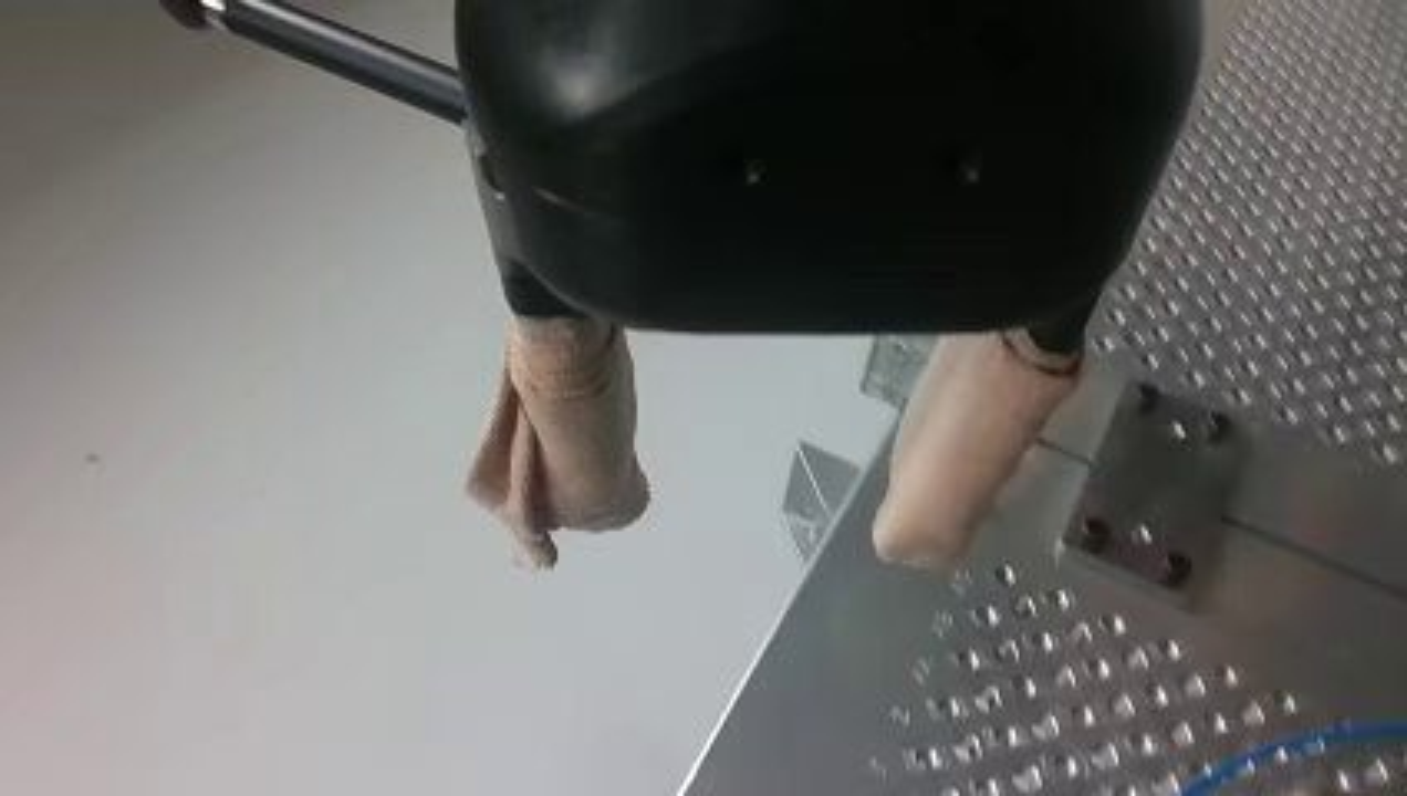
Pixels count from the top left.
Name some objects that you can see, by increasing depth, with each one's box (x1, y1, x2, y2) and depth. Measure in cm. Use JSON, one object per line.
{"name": "metal bracket", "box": [1062, 385, 1248, 600], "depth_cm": 40.0}
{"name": "metal bracket", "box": [783, 441, 859, 561], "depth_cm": 41.0}
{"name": "metal bracket", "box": [859, 335, 932, 411], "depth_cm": 48.6}

